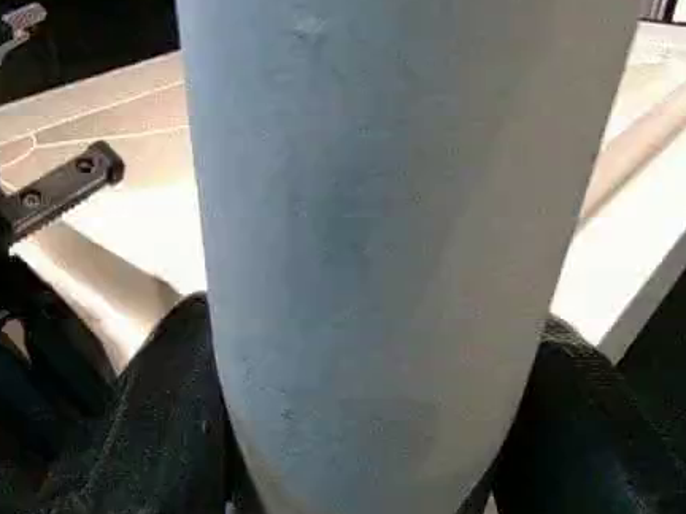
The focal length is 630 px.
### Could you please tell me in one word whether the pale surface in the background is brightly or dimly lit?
Brightly

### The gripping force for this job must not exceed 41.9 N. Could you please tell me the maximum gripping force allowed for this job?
41.9 N

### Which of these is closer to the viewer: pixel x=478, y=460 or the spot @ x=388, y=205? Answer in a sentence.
From the camera's viewpoint, the closer of pixel x=478, y=460 and the spot @ x=388, y=205 is the spot @ x=388, y=205.

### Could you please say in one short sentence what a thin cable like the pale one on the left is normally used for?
It is normally used to carry power or data.

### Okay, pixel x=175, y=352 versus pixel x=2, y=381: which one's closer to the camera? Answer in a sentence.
Of pixel x=175, y=352 and pixel x=2, y=381, the shallower in depth is pixel x=175, y=352.

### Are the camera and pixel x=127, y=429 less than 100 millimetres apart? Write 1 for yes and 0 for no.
1

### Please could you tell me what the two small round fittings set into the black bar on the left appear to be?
Screws or bolts

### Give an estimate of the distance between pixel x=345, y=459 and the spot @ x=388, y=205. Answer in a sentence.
The actual distance between pixel x=345, y=459 and the spot @ x=388, y=205 is close to 30 millimetres.

